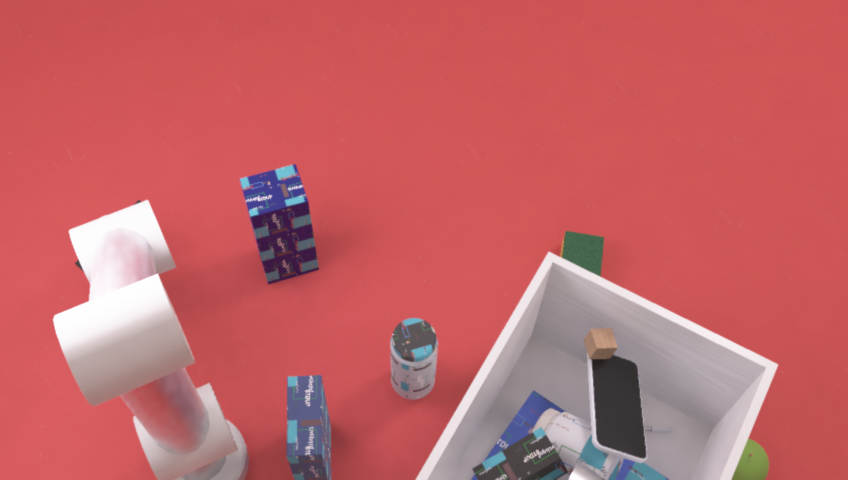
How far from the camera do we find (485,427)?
1284 mm

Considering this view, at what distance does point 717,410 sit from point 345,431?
0.497m

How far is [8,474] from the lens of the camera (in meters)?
1.240

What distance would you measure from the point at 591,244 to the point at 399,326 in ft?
1.163

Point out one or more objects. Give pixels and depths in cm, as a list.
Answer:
- cube (600, 343): 116.2 cm
- box (308, 428): 110.1 cm

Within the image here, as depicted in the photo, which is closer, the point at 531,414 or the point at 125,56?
the point at 531,414

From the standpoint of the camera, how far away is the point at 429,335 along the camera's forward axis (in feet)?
3.923

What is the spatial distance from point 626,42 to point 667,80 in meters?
0.104

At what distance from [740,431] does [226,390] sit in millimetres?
677

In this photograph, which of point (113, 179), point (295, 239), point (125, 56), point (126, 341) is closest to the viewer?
point (126, 341)

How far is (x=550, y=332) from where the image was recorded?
1.319 meters

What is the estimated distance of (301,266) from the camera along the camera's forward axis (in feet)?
4.516

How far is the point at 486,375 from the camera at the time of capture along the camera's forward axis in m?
1.090

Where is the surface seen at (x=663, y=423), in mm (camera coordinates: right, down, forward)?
(329, 252, 1292)

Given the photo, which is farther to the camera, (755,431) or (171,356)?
(755,431)

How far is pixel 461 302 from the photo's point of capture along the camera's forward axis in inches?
54.41

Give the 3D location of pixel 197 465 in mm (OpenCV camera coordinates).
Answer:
(-270, 269, 1121)

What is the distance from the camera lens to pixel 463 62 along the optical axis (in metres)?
1.614
